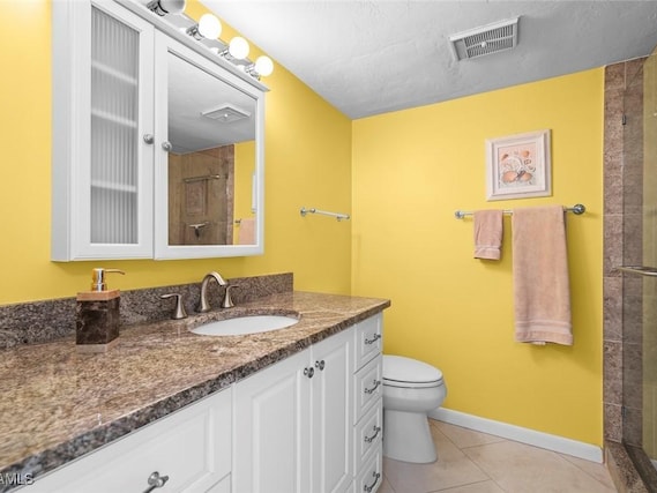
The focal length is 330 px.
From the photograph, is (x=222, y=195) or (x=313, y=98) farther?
(x=313, y=98)

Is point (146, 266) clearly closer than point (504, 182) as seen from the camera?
Yes

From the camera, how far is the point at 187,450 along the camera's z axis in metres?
0.64

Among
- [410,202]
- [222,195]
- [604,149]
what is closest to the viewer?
[222,195]

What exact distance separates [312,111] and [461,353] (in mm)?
1863

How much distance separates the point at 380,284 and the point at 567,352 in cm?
118

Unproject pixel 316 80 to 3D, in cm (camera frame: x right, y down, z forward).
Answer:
(-7, -101, 202)

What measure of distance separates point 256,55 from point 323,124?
0.67 m

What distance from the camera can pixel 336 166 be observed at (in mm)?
2427

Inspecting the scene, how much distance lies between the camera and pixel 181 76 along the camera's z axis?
120 centimetres

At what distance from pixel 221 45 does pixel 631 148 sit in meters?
2.08

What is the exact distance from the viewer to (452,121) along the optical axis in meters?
2.26

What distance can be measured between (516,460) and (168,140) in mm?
2344

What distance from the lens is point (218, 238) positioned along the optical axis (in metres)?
1.37

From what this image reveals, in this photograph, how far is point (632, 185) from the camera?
1.75 metres

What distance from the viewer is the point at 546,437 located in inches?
77.6

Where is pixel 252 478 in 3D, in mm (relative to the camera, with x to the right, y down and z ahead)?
(-183, 555, 793)

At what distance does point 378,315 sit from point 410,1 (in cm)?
135

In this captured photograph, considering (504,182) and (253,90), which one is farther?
(504,182)

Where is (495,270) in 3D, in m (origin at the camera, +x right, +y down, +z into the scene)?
(1.06, 0.15, 2.12)

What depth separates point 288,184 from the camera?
1.91 meters

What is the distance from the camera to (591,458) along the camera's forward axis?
73.3 inches

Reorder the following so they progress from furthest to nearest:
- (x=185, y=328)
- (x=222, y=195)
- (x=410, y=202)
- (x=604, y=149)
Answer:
(x=410, y=202), (x=604, y=149), (x=222, y=195), (x=185, y=328)
